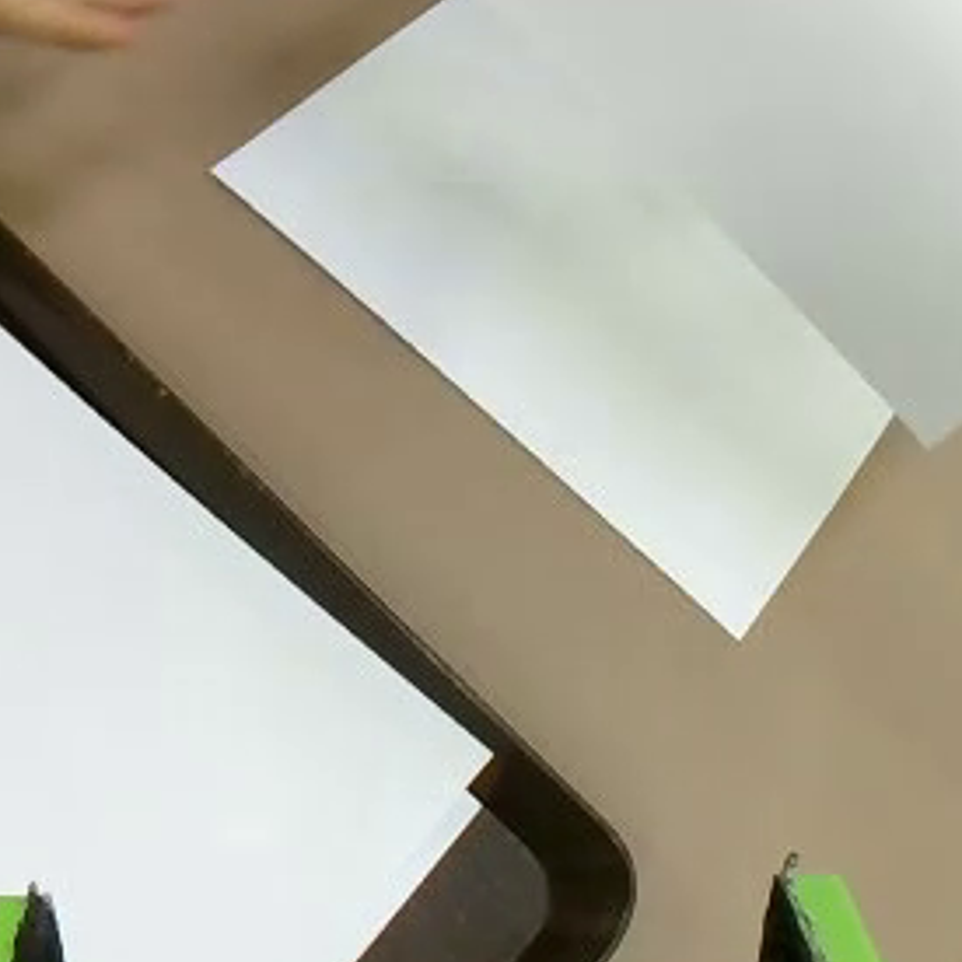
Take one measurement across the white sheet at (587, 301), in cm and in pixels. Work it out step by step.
True size ≈ 29.3 cm
Edges: (340, 80), (825, 514)
Size in pixels = √((825 - 340)² + (514 - 80)²) = 651 px
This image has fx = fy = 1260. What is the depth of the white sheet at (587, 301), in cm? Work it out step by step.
Depth = focal length · true size / size in pixels = 1260 · 29.3 / 651 = 56.7 cm
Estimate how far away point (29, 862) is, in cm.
40.3
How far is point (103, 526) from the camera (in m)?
0.451
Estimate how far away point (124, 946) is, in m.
0.401
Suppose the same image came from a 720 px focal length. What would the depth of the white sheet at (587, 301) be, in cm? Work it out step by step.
Depth = focal length · true size / size in pixels = 720 · 29.3 / 651 = 32.4 cm
